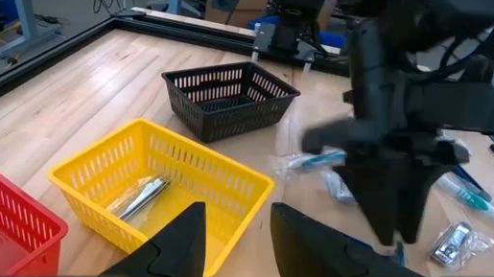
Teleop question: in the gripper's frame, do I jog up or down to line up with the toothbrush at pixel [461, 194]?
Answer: down
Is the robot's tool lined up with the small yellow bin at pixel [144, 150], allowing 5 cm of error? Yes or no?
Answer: no
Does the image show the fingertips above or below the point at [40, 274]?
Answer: above
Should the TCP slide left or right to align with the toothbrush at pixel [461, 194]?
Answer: right
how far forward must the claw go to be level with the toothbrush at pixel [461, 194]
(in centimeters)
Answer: approx. 23.9 cm
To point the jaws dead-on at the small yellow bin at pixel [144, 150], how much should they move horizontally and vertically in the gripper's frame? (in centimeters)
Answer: 8.1 cm left, then 4.1 cm down
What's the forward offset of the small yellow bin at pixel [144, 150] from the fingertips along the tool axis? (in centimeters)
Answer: approx. 21.2 cm
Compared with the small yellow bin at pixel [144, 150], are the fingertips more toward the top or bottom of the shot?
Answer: bottom
